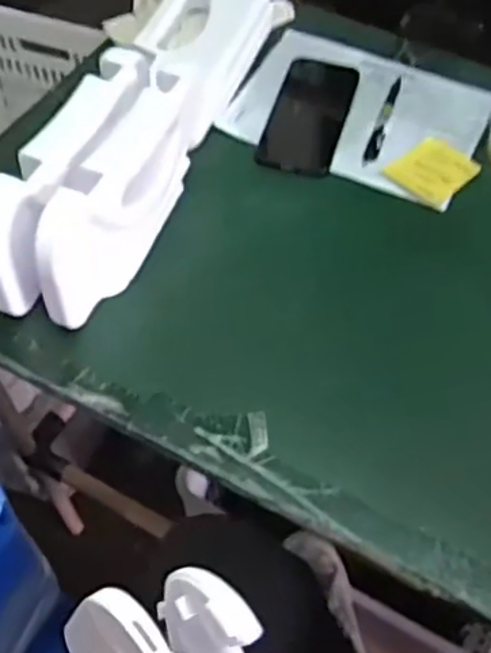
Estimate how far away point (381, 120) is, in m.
0.827
